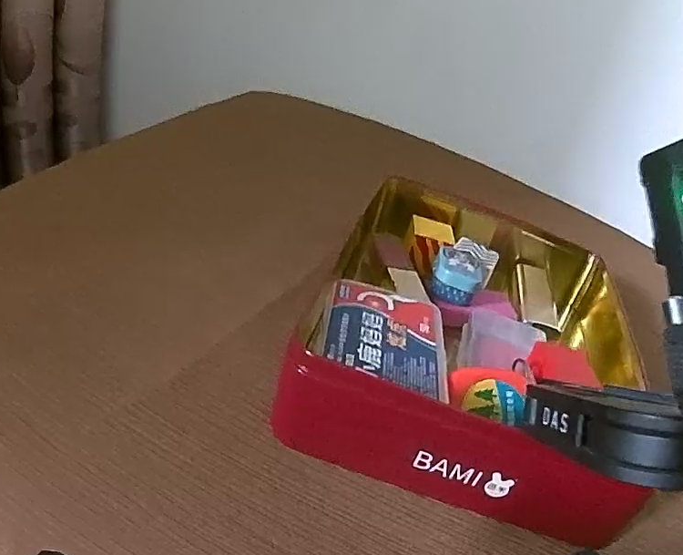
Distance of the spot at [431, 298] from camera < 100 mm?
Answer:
No
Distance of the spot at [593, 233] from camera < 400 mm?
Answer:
No
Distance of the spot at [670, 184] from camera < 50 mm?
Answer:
No
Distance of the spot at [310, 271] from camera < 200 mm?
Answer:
No
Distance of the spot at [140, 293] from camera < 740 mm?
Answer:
Yes
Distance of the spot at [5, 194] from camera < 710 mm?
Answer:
Yes
